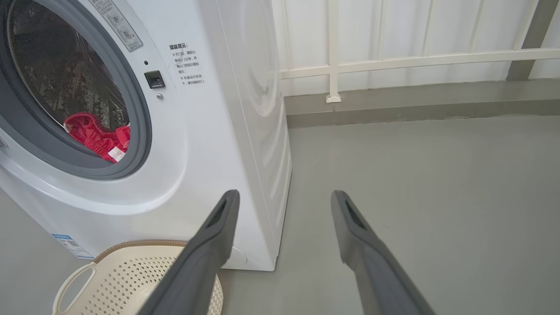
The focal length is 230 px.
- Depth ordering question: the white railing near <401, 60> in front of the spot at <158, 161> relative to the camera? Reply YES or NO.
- NO
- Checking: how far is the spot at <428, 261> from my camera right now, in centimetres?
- Estimated at 50.5 cm.
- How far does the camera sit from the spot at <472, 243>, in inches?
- Roughly 20.7 in.
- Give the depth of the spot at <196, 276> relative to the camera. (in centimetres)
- Close to 6.4 cm.
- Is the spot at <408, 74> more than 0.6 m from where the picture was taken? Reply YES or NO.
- YES
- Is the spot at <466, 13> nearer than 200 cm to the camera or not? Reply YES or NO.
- YES
